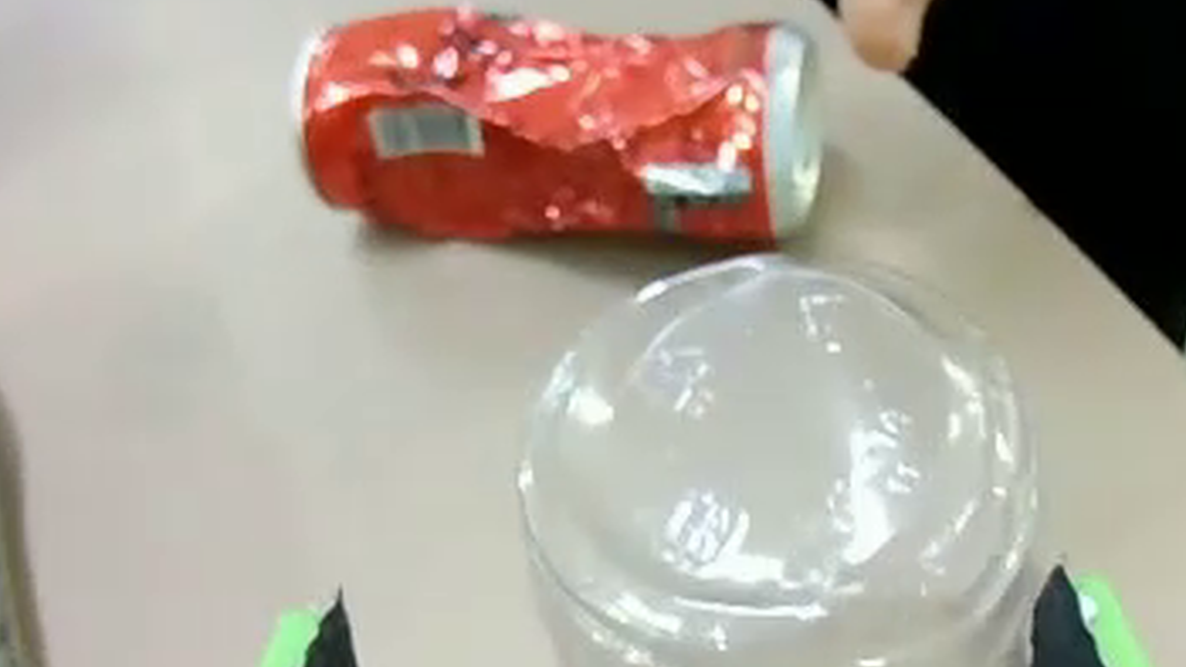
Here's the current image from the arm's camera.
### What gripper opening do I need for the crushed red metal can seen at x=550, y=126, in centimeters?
Best guess: 5.1 centimeters.

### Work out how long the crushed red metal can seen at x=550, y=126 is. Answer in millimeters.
Probably 127 millimeters.

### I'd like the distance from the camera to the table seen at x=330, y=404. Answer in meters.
It's about 0.289 meters away.

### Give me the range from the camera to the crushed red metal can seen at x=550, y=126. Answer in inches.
Close to 11.1 inches.

